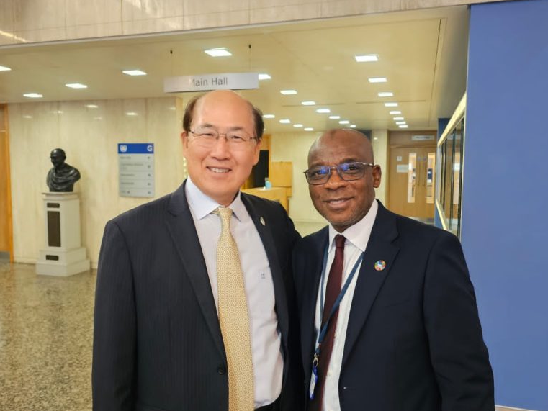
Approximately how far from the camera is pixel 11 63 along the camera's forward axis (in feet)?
19.9

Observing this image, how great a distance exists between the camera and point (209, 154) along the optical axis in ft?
5.40

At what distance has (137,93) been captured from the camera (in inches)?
348

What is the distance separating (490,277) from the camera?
3.71m

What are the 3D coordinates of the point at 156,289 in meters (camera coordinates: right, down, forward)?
(-0.37, 0.27, 1.58)

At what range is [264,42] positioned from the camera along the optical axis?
16.6 ft

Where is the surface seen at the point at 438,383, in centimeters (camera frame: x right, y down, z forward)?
(52, 56, 159)

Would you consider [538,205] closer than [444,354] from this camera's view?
No

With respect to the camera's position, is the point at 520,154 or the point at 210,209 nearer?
the point at 210,209

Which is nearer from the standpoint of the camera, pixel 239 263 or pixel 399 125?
pixel 239 263

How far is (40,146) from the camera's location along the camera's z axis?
10105 mm

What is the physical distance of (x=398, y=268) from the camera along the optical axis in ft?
5.19

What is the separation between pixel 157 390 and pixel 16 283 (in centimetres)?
786

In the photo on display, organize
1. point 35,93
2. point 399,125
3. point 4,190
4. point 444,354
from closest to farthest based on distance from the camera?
point 444,354 < point 35,93 < point 4,190 < point 399,125

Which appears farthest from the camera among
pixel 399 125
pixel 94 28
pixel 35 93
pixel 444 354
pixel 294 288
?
pixel 399 125

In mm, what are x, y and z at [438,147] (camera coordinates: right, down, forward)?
(3500, -1222, 10863)

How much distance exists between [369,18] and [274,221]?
2.61 meters

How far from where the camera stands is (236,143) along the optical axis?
165 centimetres

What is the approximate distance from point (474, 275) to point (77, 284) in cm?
673

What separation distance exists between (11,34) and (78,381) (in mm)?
3392

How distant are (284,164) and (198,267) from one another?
1840 centimetres

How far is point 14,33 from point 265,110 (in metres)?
7.37

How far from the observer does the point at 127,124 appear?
9549 mm
